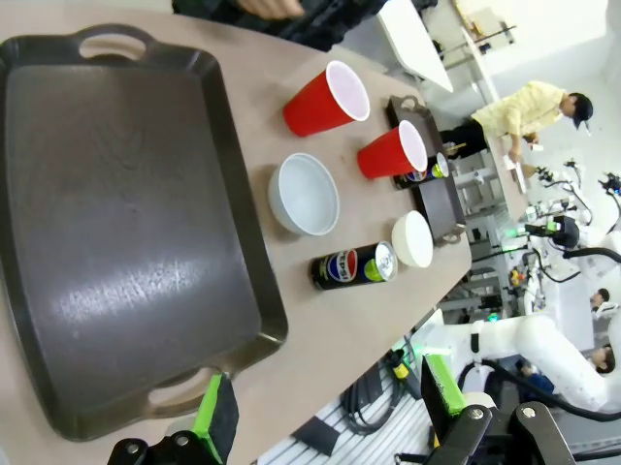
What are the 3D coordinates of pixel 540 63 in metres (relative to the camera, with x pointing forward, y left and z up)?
(2.654, -2.404, 1.786)

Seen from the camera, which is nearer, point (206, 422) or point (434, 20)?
point (206, 422)

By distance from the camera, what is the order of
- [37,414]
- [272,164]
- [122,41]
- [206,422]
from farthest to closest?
[272,164], [122,41], [37,414], [206,422]

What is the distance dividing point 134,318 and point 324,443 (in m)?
0.614

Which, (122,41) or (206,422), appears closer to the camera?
(206,422)

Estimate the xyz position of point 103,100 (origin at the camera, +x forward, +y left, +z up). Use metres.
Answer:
(0.318, 0.216, 0.152)

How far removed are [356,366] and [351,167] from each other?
358mm

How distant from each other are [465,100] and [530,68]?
908 mm

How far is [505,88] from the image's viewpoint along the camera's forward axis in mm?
2962

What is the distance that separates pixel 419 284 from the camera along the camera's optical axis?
0.762 metres

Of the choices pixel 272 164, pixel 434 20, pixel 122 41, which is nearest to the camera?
pixel 122 41

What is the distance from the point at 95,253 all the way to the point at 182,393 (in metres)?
0.174

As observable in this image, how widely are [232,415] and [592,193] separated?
405.0cm

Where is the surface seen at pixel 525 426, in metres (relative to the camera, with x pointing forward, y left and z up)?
(0.074, -0.062, -0.052)

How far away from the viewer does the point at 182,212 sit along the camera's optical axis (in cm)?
38.2

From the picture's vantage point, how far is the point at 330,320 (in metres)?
0.525

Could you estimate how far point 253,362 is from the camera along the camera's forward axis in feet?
1.258

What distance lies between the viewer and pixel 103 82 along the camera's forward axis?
319 millimetres

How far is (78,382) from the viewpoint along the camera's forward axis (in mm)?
257

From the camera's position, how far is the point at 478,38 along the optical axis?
9.497 ft

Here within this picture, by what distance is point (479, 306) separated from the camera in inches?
89.89

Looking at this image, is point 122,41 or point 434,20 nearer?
point 122,41

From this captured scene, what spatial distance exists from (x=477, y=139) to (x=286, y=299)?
215.6cm
